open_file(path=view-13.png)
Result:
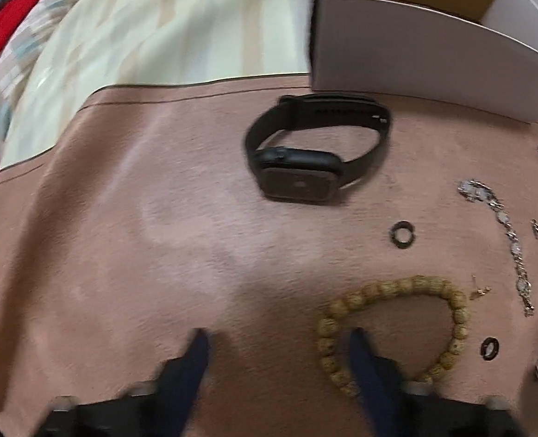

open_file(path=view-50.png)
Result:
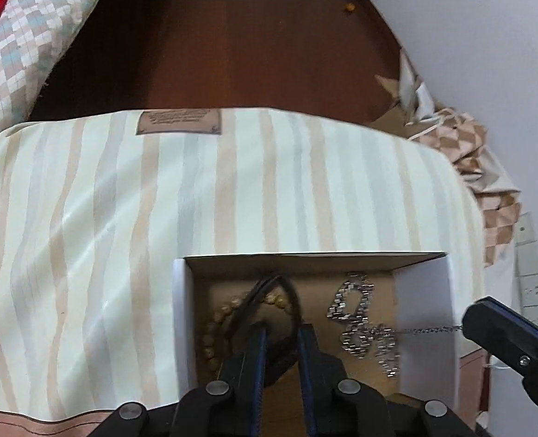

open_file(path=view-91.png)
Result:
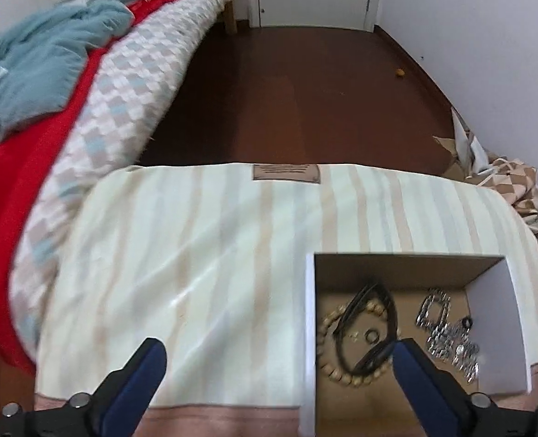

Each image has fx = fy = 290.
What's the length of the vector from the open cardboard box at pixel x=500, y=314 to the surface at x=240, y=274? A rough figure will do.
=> Estimated: 24 cm.
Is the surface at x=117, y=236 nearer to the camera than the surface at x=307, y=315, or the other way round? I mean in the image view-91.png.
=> It's the surface at x=307, y=315.
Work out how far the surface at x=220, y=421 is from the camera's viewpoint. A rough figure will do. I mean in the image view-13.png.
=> Roughly 12 cm from the viewpoint.
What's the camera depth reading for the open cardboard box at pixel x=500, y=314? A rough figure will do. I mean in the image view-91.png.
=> Its depth is about 17 cm.
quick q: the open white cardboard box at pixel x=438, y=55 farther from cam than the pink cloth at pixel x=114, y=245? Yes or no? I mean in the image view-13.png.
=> no
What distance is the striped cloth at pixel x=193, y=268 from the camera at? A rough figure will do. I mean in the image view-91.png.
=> Estimated at 25 cm.
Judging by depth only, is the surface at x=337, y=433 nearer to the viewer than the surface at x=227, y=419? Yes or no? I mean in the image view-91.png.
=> yes
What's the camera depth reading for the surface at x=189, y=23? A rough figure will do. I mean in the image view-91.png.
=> The camera is 72 cm from the surface at x=189, y=23.
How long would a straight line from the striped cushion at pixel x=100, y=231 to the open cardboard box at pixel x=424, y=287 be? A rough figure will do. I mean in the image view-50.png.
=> approx 25 cm
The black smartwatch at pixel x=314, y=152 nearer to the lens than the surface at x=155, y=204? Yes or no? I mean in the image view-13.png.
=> yes
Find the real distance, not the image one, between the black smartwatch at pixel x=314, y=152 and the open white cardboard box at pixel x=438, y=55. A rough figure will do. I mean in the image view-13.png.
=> 9 cm or so.
